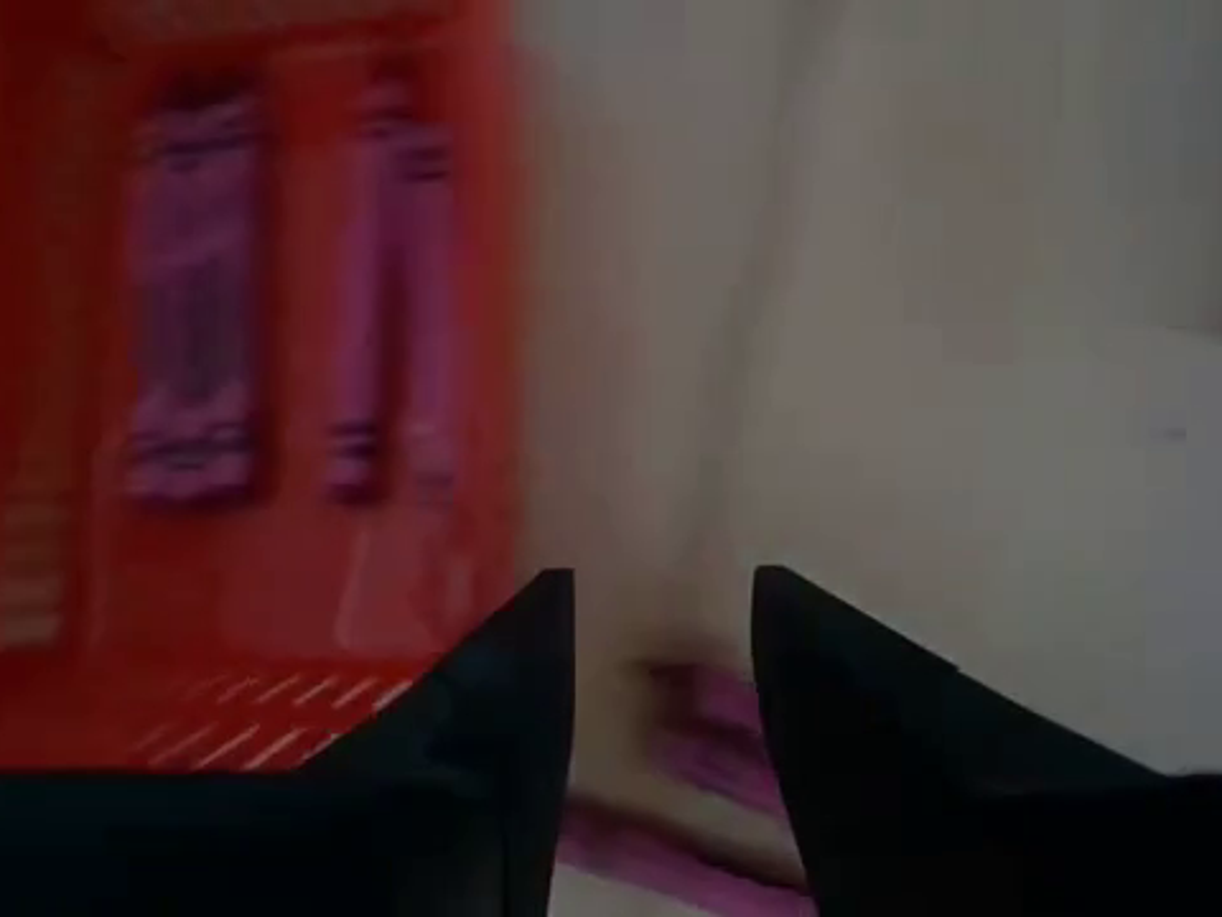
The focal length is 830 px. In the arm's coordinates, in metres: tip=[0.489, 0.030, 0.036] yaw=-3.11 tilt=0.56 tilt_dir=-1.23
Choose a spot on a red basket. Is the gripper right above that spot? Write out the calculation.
Red basket: pixel (19, 622)
Spot straight below the gripper: (685, 604)
Error right in the picture ≈ -0.121 m
Error up in the picture ≈ -0.004 m
Picture right, in the arm's axes = (cos(yaw), sin(yaw)) = (cos(-3.11), sin(-3.11)) = (-1.000, -0.032)
Picture up, in the arm's axes = (-sin(yaw), cos(yaw)) = (0.032, -1.000)
Move = error right × picture right + error up × picture up = -0.121 × (-1.000, -0.032) + (-0.004) × (0.032, -1.000) = (0.121, 0.008) m
Target = tip + move = (0.489, 0.030) + (0.121, 0.008) = (0.610, 0.038) m
Distance to move = √(0.121² + 0.008²) = 0.121 m
Lined up (within 0.02 m)? 0.121 ≥ 0.02, so no
